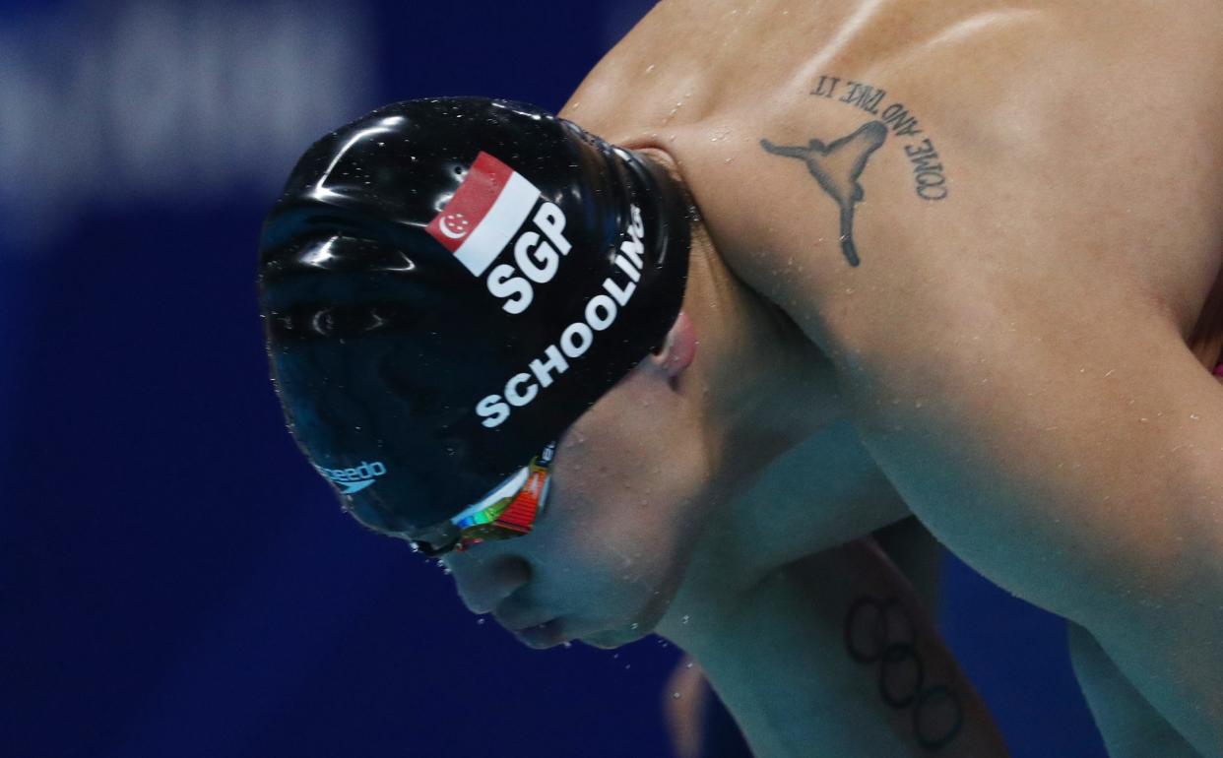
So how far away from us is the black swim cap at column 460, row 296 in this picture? 1113 mm
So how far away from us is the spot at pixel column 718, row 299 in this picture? 1179 mm
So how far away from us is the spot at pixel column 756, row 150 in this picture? 1145 mm
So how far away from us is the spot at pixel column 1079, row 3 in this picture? 1145 mm
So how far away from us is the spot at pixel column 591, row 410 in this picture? 1167 mm
